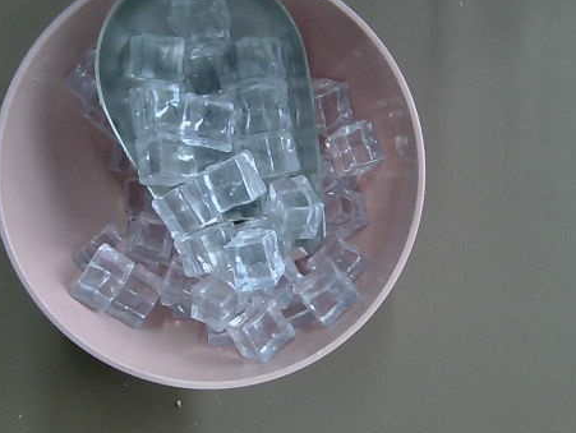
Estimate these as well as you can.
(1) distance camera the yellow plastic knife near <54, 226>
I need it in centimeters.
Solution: I can't see the yellow plastic knife here.
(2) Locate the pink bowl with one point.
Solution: <27, 253>
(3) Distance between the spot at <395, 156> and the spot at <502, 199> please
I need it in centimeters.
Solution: 11.0 cm
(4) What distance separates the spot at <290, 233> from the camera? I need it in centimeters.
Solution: 28.6 cm
